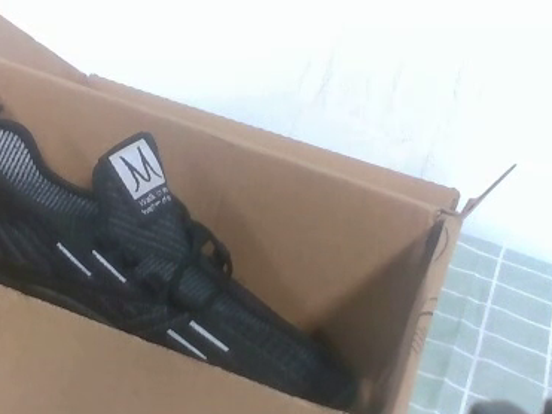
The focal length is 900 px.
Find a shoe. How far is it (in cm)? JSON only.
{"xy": [118, 255], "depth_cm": 50.4}
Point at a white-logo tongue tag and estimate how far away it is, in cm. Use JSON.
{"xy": [134, 163], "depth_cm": 50.4}
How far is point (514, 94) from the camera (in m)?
0.683
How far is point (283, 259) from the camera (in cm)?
55.2
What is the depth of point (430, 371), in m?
0.590
